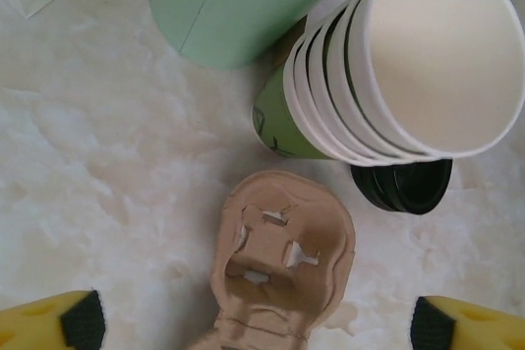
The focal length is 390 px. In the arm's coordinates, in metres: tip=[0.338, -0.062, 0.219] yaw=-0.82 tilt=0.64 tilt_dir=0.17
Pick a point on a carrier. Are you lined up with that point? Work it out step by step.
Carrier: pixel (286, 247)
Where the gripper would land, going straight down: (152, 234)
Error right in the picture ≈ 0.106 m
Error up in the picture ≈ -0.011 m
Picture right, in the arm's axes = (cos(yaw), sin(yaw)) = (cos(-0.82), sin(-0.82)) = (0.682, -0.731)
Picture up, in the arm's axes = (-sin(yaw), cos(yaw)) = (0.731, 0.682)
Move = error right × picture right + error up × picture up = 0.106 × (0.682, -0.731) + (-0.011) × (0.731, 0.682) = (0.064, -0.085) m
Goal = tip + move = (0.338, -0.062) + (0.064, -0.085) = (0.402, -0.147) m
Length of the move = √(0.064² + (-0.085)²) = 0.106 m
Lined up (within 0.02 m)? 0.106 ≥ 0.02, so no
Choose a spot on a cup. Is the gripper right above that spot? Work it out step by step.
Cup: pixel (276, 124)
Where the gripper would land, going straight down: (152, 234)
Error right in the picture ≈ 0.071 m
Error up in the picture ≈ 0.077 m
Picture right, in the arm's axes = (cos(yaw), sin(yaw)) = (cos(-0.82), sin(-0.82)) = (0.682, -0.731)
Picture up, in the arm's axes = (-sin(yaw), cos(yaw)) = (0.731, 0.682)
Move = error right × picture right + error up × picture up = 0.071 × (0.682, -0.731) + 0.077 × (0.731, 0.682) = (0.105, 0.001) m
Goal = tip + move = (0.338, -0.062) + (0.105, 0.001) = (0.443, -0.061) m
Length of the move = √(0.105² + 0.001²) = 0.105 m
Lined up (within 0.02 m)? 0.105 ≥ 0.02, so no
